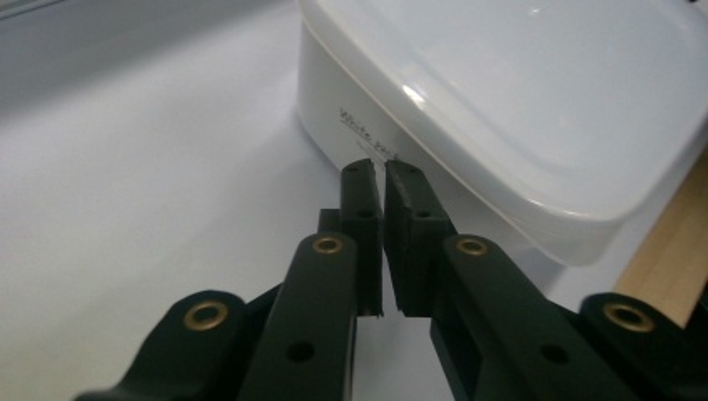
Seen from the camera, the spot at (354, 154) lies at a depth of 4.7 inches.
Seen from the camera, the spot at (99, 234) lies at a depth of 4.6 inches.
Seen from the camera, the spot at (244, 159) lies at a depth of 5.5 inches.
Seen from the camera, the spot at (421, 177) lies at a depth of 3.9 inches.
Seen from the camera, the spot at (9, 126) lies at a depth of 4.9 inches.
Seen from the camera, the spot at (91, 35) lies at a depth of 5.8 inches.
